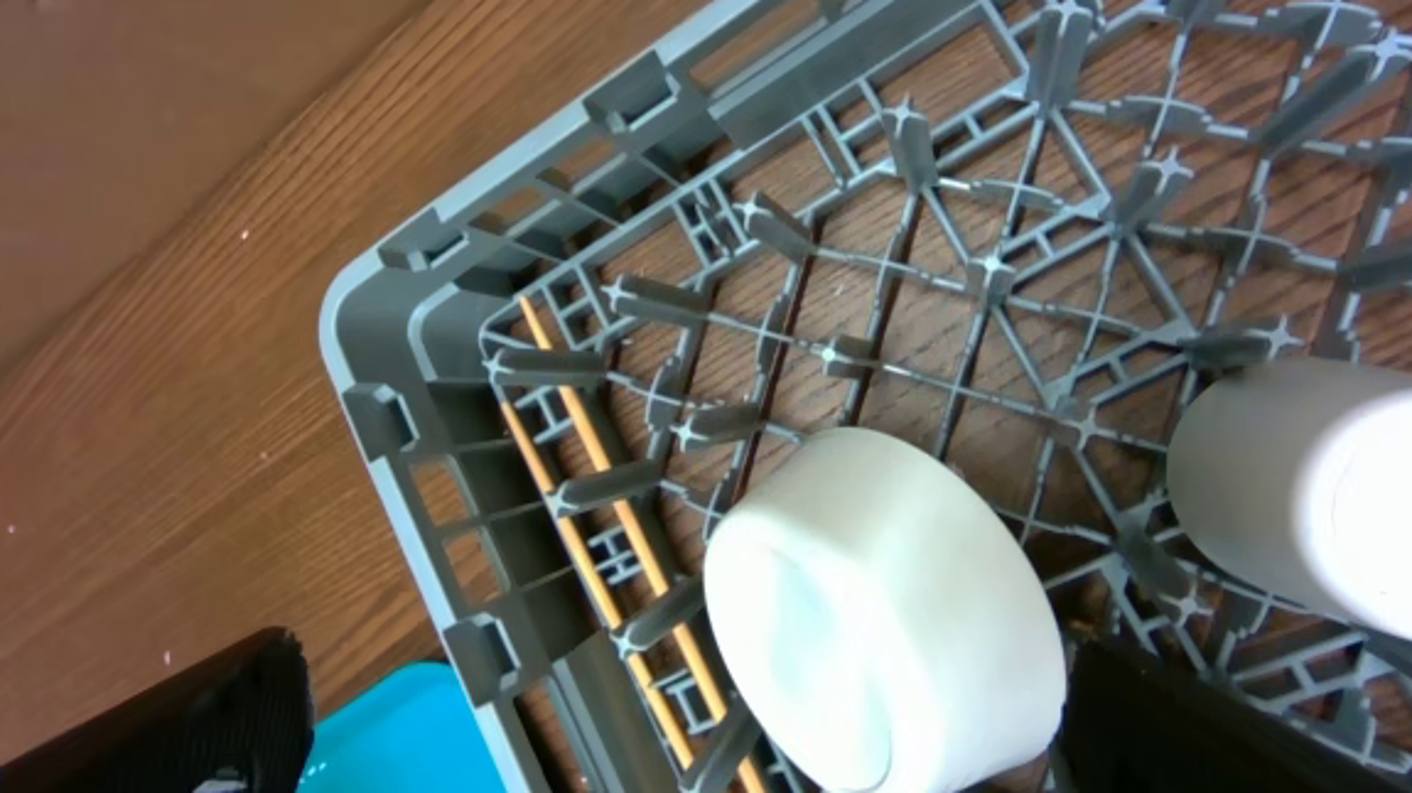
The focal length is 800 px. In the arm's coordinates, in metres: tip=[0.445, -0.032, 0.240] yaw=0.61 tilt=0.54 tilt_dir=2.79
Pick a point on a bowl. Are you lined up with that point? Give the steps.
Bowl: at (892, 607)
Spot straight below the gripper: (842, 513)
Offset right in the image ≈ 0.015 m
Offset up in the image ≈ -0.022 m
Image right, in the arm's axes = (cos(yaw), sin(yaw)) = (cos(0.61), sin(0.61)) = (0.820, 0.573)
Image up, in the arm's axes = (-sin(yaw), cos(yaw)) = (-0.573, 0.820)
Move = offset right · image right + offset up · image up = 0.015 · (0.820, 0.573) + (-0.022) · (-0.573, 0.820) = (0.025, -0.009) m
Goal = tip + move = (0.445, -0.032) + (0.025, -0.009) = (0.470, -0.041) m
Length of the move = √(0.025² + (-0.009)²) = 0.027 m
Lined up (within 0.02 m)? 0.027 ≥ 0.02, so no
